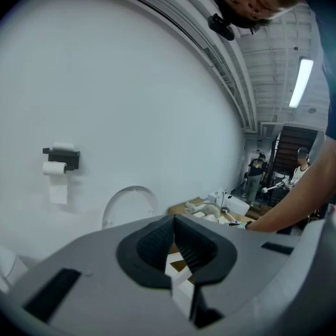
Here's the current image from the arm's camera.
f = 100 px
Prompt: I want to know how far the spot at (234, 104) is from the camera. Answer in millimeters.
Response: about 1970 mm

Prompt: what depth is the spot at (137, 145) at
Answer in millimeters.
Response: about 648 mm

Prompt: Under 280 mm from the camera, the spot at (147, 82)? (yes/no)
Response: no

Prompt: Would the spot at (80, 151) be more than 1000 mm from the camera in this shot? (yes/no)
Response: no

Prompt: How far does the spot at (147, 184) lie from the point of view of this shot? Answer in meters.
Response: about 0.75 m

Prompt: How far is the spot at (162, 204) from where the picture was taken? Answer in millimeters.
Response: about 887 mm

